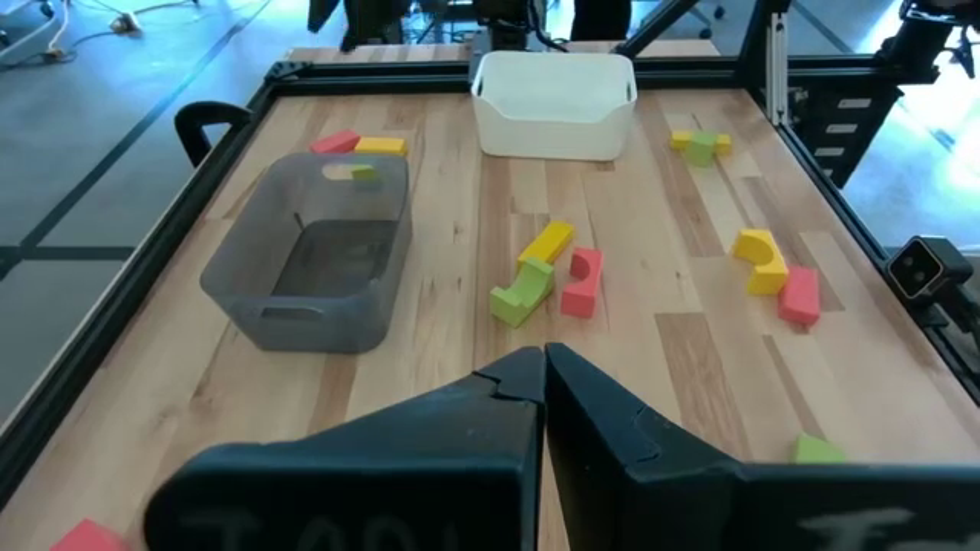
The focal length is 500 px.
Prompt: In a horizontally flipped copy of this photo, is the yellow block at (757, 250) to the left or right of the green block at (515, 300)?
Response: left

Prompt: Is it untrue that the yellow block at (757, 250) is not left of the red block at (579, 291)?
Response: no

